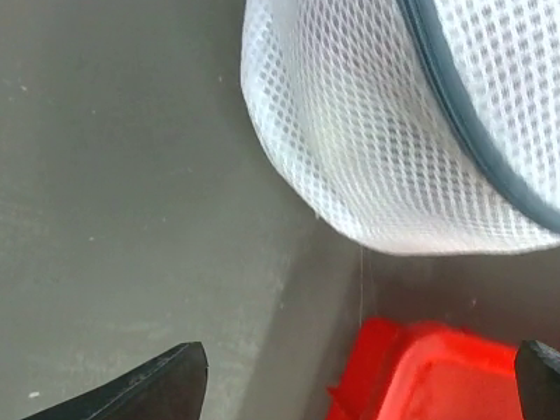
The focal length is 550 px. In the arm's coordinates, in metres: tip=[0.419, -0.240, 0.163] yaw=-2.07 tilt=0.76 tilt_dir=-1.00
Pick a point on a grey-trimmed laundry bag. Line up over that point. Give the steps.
Grey-trimmed laundry bag: pixel (459, 102)
Where the gripper would land: (245, 269)
Gap right in the image: about 0.028 m
Gap up in the image: about 0.066 m
Image right, in the arm's axes = (cos(yaw), sin(yaw)) = (cos(-2.07), sin(-2.07)) = (-0.479, -0.878)
Image up, in the arm's axes = (-sin(yaw), cos(yaw)) = (0.878, -0.479)
Move = gap right * image right + gap up * image up = 0.028 * (-0.479, -0.878) + 0.066 * (0.878, -0.479) = (0.045, -0.056) m
Target = tip + move = (0.419, -0.240) + (0.045, -0.056) = (0.464, -0.296) m
Distance to move = sqrt(0.045^2 + (-0.056)^2) = 0.072 m
Lined up before moving (within 0.02 m)? 0.072 >= 0.02, so no
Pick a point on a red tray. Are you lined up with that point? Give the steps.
Red tray: pixel (431, 382)
Where the gripper would land: (245, 269)
Gap right in the image: about 0.107 m
Gap up in the image: about -0.078 m
Image right, in the arm's axes = (cos(yaw), sin(yaw)) = (cos(-2.07), sin(-2.07)) = (-0.479, -0.878)
Image up, in the arm's axes = (-sin(yaw), cos(yaw)) = (0.878, -0.479)
Move = gap right * image right + gap up * image up = 0.107 * (-0.479, -0.878) + (-0.078) * (0.878, -0.479) = (-0.120, -0.057) m
Target = tip + move = (0.419, -0.240) + (-0.120, -0.057) = (0.299, -0.297) m
Distance to move = sqrt((-0.120)^2 + (-0.057)^2) = 0.133 m
Lined up (within 0.02 m)? 0.133 >= 0.02, so no
